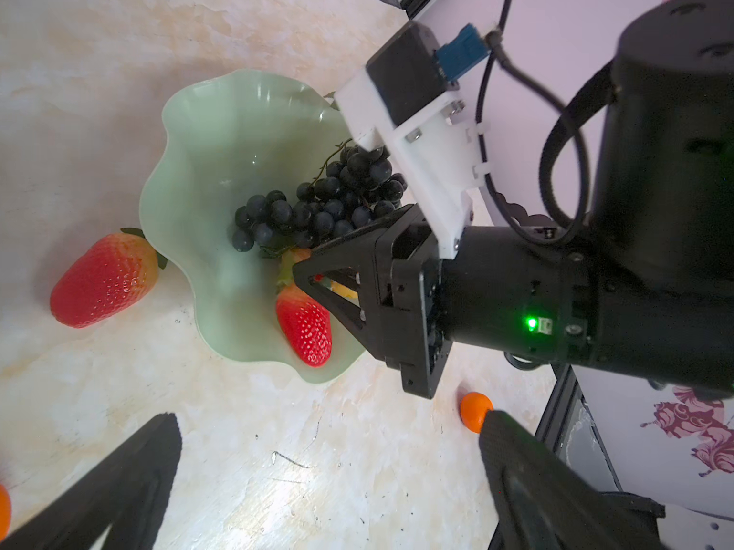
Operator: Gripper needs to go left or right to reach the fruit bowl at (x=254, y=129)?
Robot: left
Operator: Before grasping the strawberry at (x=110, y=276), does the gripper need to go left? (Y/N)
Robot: Y
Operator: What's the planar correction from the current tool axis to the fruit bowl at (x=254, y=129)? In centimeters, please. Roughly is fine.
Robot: left by 6, then up by 5
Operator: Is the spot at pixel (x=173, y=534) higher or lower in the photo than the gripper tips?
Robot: lower
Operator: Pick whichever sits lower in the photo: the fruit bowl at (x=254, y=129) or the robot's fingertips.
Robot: the robot's fingertips
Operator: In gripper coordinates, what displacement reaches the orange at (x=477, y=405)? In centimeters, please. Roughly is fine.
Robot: right by 18, then down by 24, then forward by 20
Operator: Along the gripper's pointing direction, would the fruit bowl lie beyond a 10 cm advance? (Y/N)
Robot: Y
